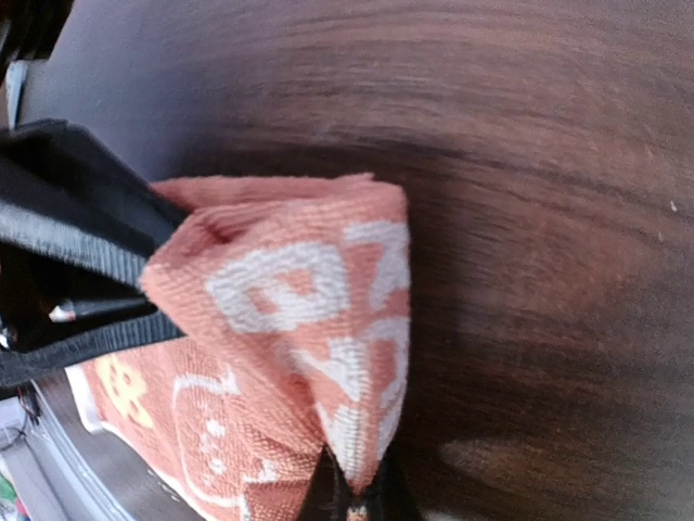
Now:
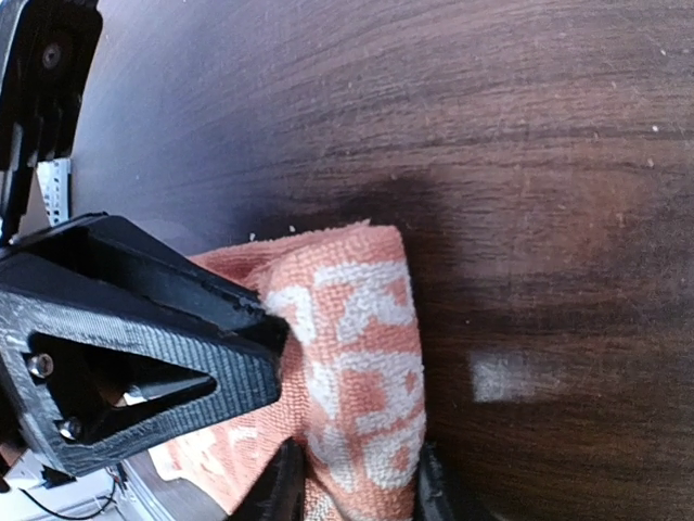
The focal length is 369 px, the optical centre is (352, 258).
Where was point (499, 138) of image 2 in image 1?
[526, 170]
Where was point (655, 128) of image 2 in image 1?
[674, 208]
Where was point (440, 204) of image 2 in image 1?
[447, 219]
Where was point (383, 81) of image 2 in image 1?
[415, 72]
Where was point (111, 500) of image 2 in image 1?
[21, 433]
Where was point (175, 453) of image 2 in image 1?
[101, 401]
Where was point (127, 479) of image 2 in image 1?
[40, 414]
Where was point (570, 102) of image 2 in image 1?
[605, 158]
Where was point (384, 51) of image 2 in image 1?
[423, 40]
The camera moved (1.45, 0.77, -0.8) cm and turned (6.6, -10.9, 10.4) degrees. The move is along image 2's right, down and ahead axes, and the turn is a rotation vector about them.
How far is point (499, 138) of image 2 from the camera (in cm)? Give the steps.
Same point in image 1: (526, 170)
Lens distortion: too large to triangulate
Depth by eye ≈ 7.3 cm
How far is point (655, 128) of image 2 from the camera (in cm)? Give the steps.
Same point in image 1: (674, 208)
Lens distortion: too large to triangulate
Depth by eye ≈ 5.2 cm
